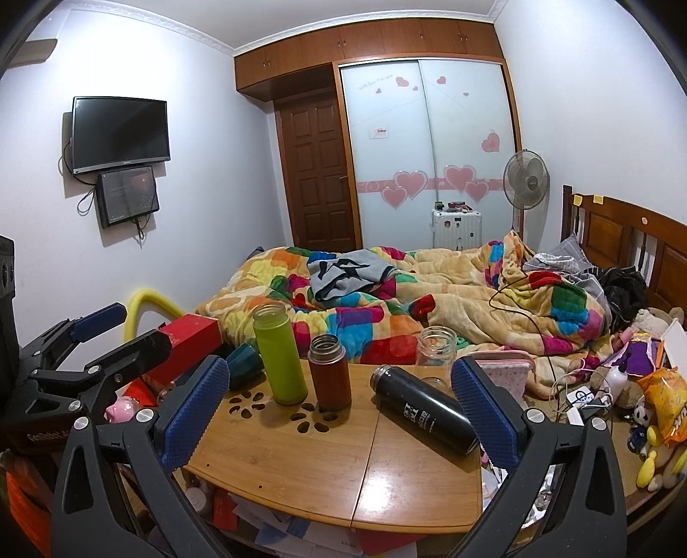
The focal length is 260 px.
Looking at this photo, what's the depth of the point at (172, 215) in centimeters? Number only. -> 150
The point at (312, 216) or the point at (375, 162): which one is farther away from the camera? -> point at (312, 216)
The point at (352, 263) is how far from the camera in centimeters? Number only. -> 110
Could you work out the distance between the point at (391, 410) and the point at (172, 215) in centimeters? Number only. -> 176
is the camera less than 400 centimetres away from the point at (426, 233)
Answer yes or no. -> yes
